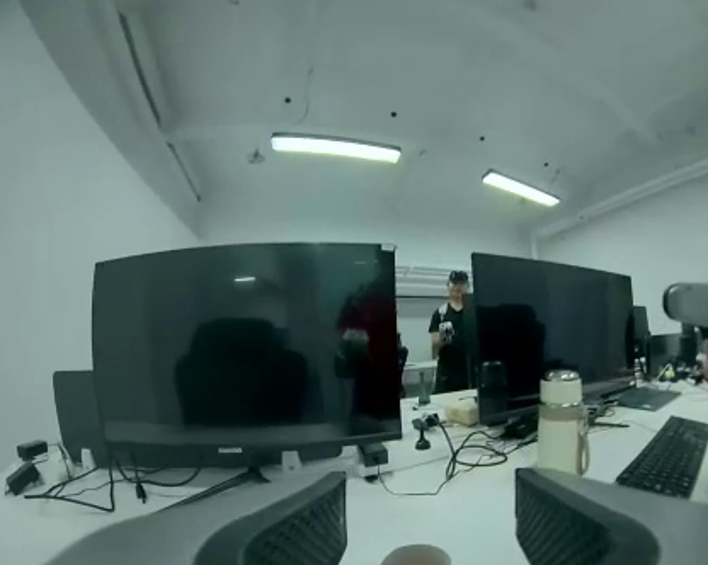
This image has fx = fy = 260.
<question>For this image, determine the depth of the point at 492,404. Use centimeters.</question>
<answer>44.9</answer>
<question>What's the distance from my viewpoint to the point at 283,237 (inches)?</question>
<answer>144.0</answer>
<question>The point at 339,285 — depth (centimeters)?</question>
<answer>45.4</answer>
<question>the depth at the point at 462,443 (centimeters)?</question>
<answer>53.9</answer>
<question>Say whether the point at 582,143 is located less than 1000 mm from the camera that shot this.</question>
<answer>no</answer>
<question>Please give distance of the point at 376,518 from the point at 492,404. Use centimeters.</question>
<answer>33.2</answer>
